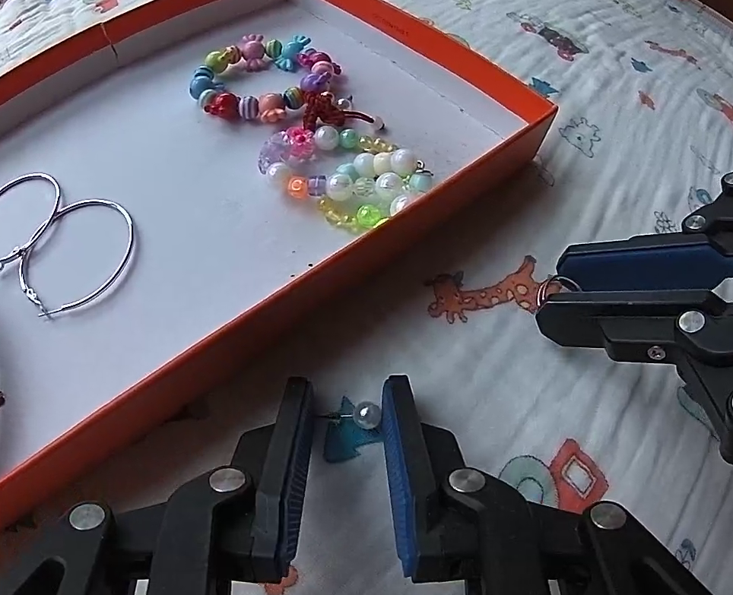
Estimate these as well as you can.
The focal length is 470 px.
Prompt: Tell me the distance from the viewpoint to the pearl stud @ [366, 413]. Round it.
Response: I'd say 13 centimeters.

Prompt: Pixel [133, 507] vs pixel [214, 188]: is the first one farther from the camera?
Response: no

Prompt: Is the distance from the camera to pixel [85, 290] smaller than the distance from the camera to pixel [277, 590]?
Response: no

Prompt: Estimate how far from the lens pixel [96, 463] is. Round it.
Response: Maybe 11 centimeters.

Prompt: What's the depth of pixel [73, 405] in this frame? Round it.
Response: 12 centimeters or so.

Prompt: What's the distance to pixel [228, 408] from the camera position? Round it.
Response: Roughly 13 centimeters from the viewpoint.

